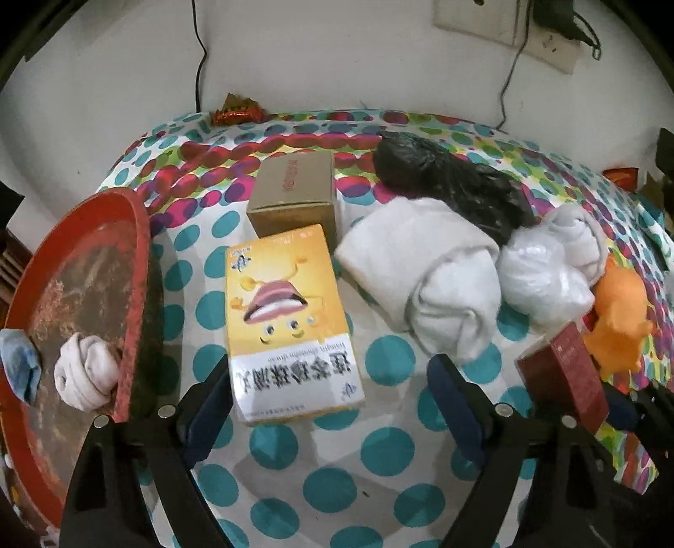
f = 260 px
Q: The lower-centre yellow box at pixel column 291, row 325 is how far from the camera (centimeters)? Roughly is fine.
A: 10 centimeters
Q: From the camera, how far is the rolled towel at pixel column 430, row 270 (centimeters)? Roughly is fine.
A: 9 centimeters
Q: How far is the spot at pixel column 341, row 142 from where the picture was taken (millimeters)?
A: 214 millimeters
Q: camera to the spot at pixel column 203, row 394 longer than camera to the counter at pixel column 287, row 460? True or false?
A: False
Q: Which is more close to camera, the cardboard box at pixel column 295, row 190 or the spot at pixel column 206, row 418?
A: The spot at pixel column 206, row 418
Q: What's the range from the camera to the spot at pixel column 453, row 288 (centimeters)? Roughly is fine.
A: 9 centimeters
